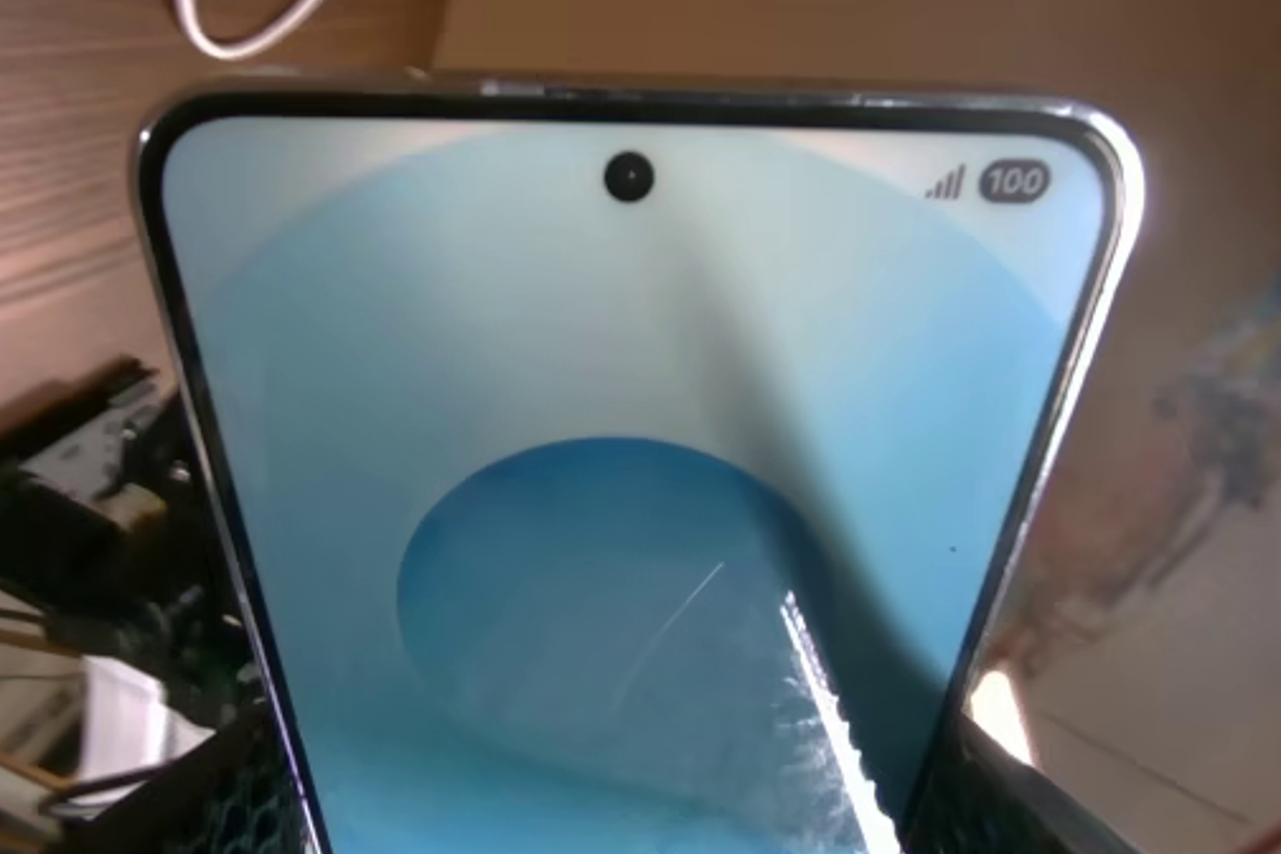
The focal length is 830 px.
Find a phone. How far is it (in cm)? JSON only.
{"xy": [634, 349], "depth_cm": 6.7}
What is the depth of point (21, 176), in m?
0.401
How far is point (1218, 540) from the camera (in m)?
1.708
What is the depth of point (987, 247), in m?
0.063
